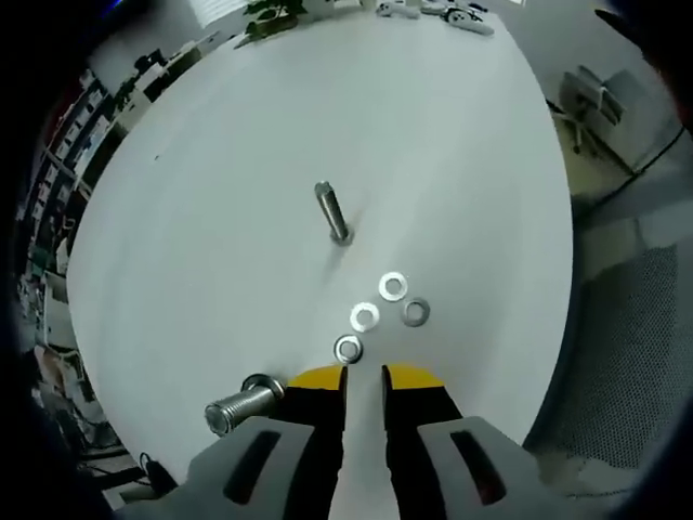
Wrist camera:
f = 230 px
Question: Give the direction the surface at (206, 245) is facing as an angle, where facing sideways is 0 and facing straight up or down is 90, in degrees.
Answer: 90°

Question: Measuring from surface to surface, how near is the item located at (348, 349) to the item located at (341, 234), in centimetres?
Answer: 6.5 cm

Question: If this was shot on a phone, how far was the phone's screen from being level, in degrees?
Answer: 19°

